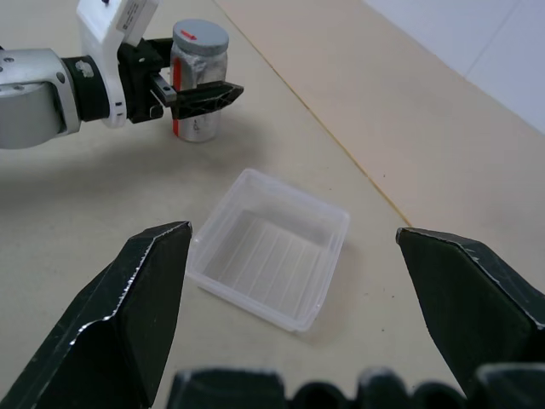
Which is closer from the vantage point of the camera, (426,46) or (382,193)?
(382,193)

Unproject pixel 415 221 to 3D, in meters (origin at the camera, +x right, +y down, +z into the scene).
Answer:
(0.159, 0.019, 0.360)

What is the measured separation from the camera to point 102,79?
254mm

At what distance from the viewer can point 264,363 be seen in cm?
23.3

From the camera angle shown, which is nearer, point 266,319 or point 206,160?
point 266,319

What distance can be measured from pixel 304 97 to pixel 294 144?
105 mm

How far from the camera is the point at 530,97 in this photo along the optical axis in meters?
0.573

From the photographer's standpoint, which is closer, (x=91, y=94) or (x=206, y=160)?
(x=91, y=94)

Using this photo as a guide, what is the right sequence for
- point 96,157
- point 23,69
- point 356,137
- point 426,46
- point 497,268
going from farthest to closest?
point 426,46 → point 356,137 → point 96,157 → point 23,69 → point 497,268

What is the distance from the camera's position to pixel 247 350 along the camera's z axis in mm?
237

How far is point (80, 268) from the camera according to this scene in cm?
24.8

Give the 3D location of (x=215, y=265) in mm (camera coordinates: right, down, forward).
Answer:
(-41, 50, 275)

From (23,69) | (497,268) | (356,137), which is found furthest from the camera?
(356,137)

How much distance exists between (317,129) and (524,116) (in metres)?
0.426

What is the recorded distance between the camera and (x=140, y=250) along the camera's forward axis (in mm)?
73

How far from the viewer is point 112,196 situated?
293 millimetres

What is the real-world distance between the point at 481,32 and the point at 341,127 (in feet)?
1.317

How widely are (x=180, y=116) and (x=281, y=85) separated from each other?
21.7cm

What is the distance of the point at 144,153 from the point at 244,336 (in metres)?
0.202

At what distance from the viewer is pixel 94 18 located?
0.777ft

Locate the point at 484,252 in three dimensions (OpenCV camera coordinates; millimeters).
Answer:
(47, 11, 72)

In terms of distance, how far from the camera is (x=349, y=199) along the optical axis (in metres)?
0.359

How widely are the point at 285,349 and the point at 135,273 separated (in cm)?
20.2
